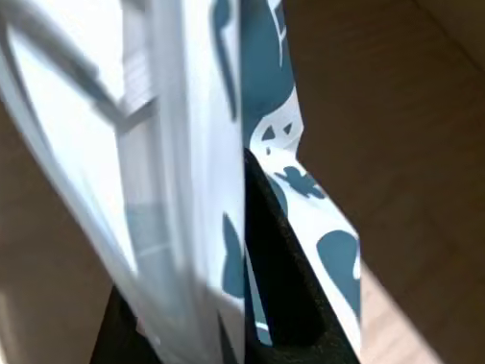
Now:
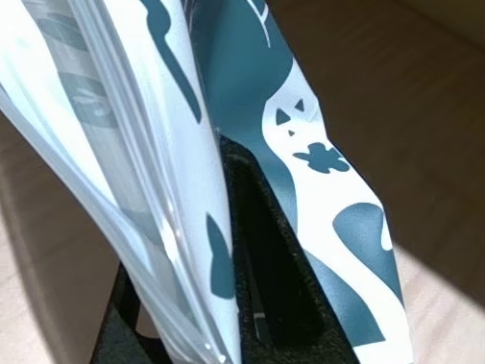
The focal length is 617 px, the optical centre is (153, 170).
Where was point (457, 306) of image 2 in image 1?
[417, 352]
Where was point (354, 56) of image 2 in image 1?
[379, 68]
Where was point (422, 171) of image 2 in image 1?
[416, 206]
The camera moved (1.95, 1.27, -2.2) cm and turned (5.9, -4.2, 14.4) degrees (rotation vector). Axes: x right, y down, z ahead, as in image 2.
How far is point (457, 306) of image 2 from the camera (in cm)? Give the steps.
In image 1: (417, 352)
Lens distortion: small
Without the rotation = (417, 352) rotated by (-5.9, 4.2, -14.4) degrees = (530, 348)
Shift in x = 530 - 457 = 73 px
Pixels from centre = 530 - 153 = 377 px
Depth = (focal length × move right - pixels from centre × move ahead) / shift = (617 × 1.95 - 377 × (-2.2)) / 73 = (1203.15 - (-829.4)) / 73 = 2032.55 / 73 = 27.8 cm
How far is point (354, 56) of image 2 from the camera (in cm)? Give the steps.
In image 1: (379, 68)
Lens distortion: small
Without the rotation = (379, 68) rotated by (-5.9, 4.2, -14.4) degrees = (402, 71)
Shift in x = 402 - 354 = 48 px
Pixels from centre = 402 - 153 = 249 px
Depth = (focal length × move right - pixels from centre × move ahead) / shift = (617 × 1.95 - 249 × (-2.2)) / 48 = (1203.15 - (-547.8)) / 48 = 1750.95 / 48 = 36.5 cm
